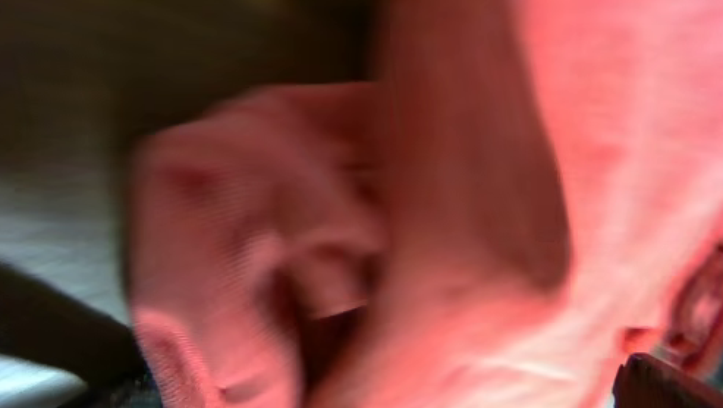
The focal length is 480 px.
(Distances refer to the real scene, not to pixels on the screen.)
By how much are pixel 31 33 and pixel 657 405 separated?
114 millimetres

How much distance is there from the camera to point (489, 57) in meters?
0.086

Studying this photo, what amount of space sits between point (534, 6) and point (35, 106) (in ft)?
0.274

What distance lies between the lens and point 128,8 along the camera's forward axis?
7.5 centimetres

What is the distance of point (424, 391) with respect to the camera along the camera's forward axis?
9.6cm

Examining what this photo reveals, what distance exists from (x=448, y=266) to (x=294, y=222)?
30 mm

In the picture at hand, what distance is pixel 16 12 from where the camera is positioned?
0.221 ft

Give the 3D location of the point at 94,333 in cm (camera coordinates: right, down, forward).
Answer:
(-4.8, 2.3, 8.8)

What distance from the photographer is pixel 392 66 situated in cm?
8.8

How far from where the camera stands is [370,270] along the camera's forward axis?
87 mm

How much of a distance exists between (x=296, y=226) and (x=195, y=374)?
30mm

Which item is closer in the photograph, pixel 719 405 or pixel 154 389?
pixel 719 405

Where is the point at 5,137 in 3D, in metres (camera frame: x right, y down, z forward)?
(-0.050, -0.009, 0.071)

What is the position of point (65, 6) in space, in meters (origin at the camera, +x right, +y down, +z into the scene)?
(-0.042, -0.028, 0.070)

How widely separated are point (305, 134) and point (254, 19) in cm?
2.3

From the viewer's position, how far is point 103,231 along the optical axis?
0.273 ft

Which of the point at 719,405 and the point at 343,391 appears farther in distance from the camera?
the point at 343,391

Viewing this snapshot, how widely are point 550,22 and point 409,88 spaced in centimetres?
3.1

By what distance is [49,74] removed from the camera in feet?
0.235

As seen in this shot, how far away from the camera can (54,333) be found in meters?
0.083

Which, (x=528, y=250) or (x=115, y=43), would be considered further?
(x=528, y=250)
